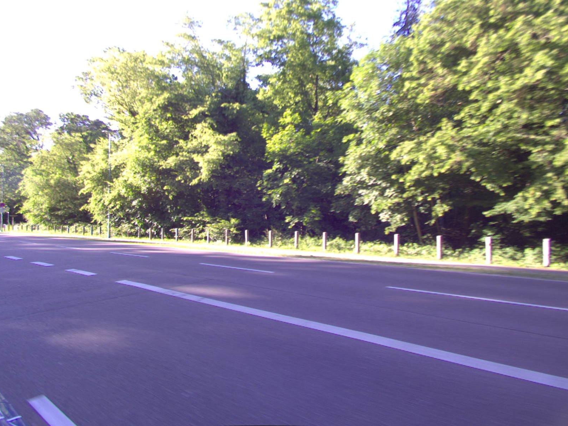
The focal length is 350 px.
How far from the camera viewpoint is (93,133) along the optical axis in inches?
1881

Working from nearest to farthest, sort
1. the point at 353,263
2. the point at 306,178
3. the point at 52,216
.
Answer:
the point at 353,263 → the point at 306,178 → the point at 52,216

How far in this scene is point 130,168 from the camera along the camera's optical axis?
2676 cm

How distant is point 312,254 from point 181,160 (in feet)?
35.6

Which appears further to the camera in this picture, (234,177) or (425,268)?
(234,177)

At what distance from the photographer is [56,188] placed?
1364 inches

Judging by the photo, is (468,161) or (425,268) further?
(468,161)

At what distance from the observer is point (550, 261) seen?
458 inches

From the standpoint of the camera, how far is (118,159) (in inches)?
1024

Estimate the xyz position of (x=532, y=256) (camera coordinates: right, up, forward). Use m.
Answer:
(8.47, -1.45, 12.56)

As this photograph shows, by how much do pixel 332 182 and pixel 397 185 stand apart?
496cm

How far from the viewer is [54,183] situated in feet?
112

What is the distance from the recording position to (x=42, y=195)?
34.4 metres

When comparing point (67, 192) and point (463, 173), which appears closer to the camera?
point (463, 173)

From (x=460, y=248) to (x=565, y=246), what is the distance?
10.6 feet

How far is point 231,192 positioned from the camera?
23746 millimetres

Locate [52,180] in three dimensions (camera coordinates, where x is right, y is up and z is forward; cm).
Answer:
(-2220, 299, 3281)

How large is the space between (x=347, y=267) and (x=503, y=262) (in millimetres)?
6142

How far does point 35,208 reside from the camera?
38377mm

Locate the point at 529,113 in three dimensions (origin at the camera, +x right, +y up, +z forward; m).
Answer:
(7.74, 3.07, 11.62)

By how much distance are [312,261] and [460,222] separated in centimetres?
1377

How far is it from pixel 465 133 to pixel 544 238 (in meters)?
5.72

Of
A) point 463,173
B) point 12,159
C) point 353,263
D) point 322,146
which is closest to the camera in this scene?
point 353,263
